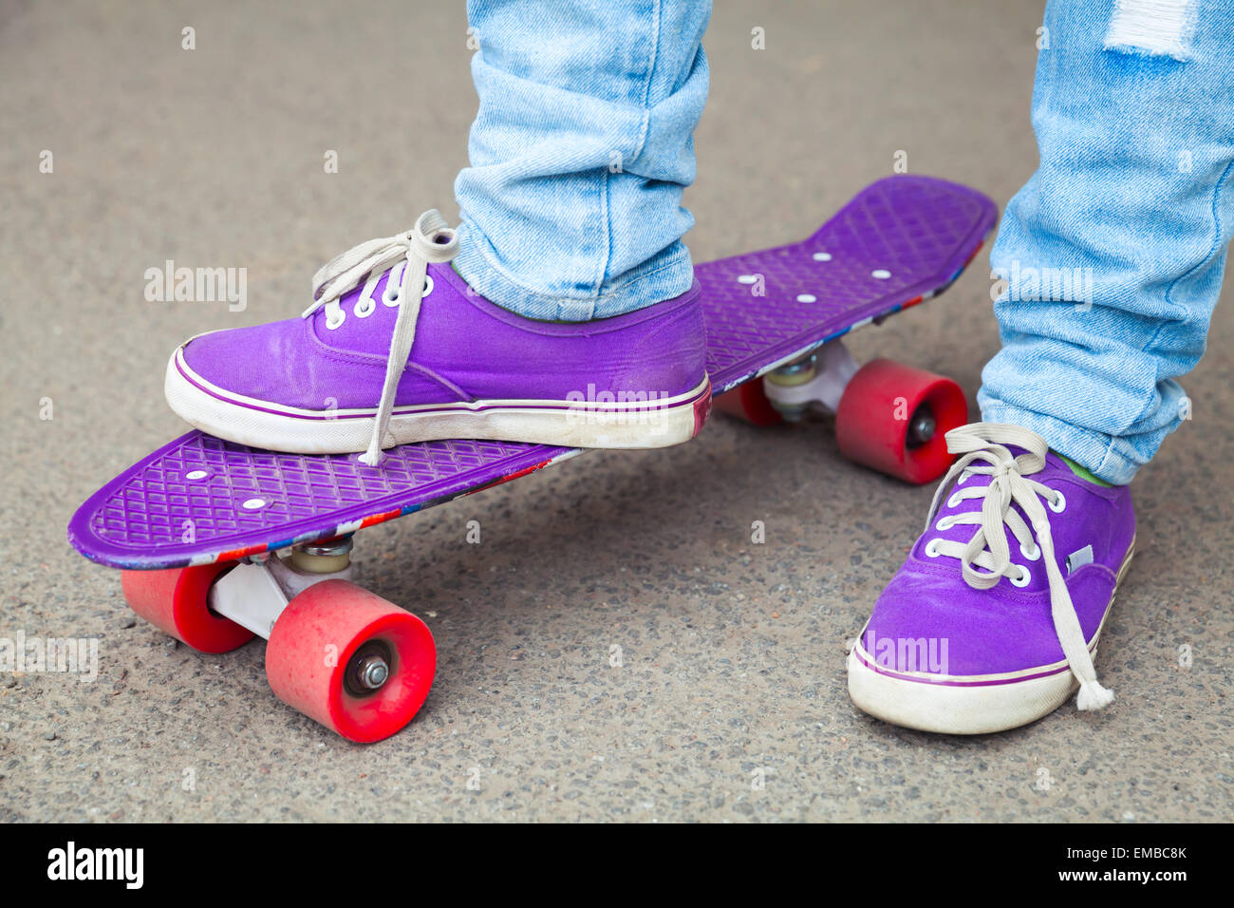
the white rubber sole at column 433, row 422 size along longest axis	22.6 centimeters
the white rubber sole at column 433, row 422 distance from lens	80.5 centimeters
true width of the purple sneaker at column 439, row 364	9.5 centimeters
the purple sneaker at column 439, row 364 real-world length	22.8 centimeters
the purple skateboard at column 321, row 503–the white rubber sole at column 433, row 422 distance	6.8 centimeters
